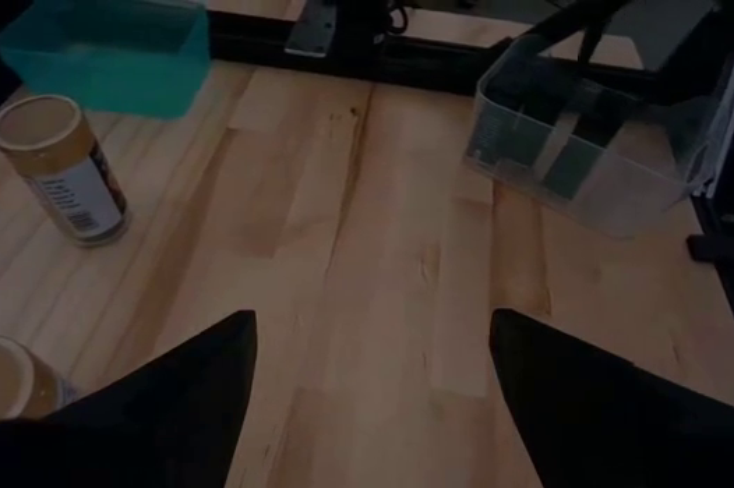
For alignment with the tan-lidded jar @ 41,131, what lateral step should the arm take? Roughly 21.5 cm to the left for the tan-lidded jar @ 41,131.
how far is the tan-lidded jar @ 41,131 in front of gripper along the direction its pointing Around 22.2 cm forward.
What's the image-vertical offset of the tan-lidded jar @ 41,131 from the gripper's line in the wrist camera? Estimate: 3.0 cm up.
